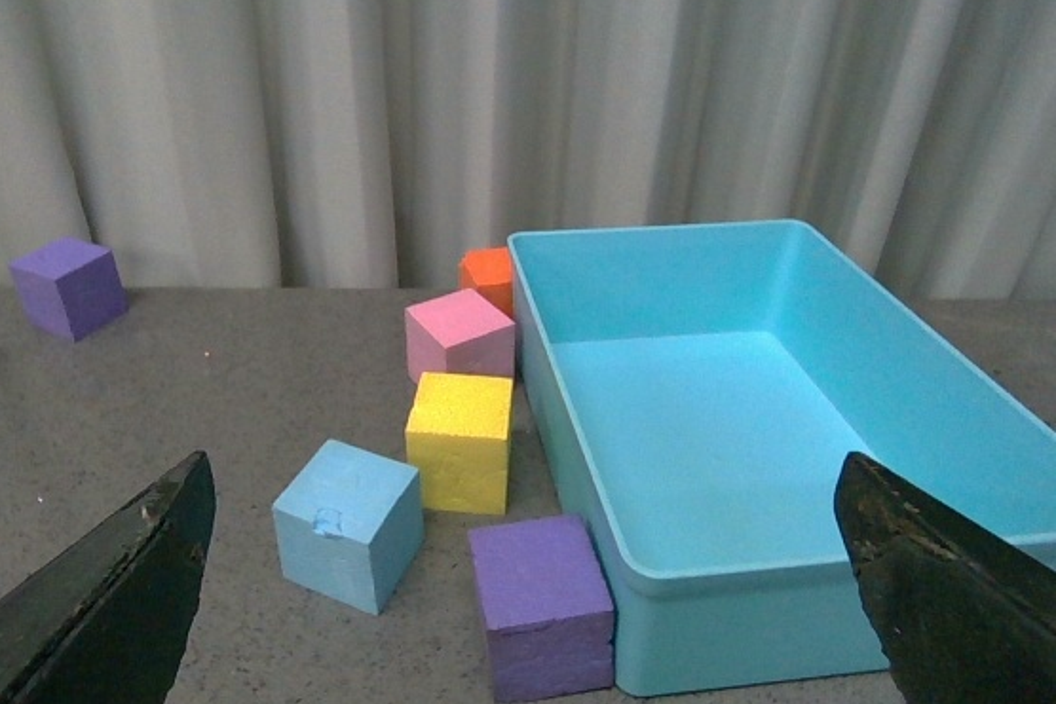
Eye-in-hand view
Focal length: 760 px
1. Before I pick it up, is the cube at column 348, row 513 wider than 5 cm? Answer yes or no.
yes
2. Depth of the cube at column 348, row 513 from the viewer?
It's 397 mm away.
